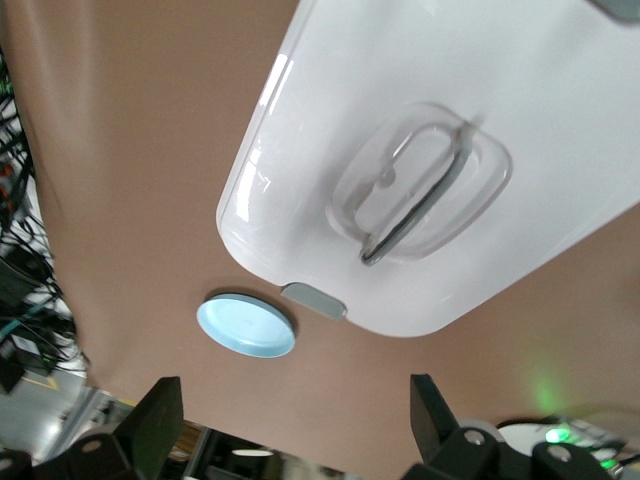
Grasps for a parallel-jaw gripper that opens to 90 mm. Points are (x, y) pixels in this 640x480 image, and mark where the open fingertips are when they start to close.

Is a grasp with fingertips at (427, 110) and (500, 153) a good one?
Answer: No

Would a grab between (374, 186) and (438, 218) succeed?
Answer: Yes

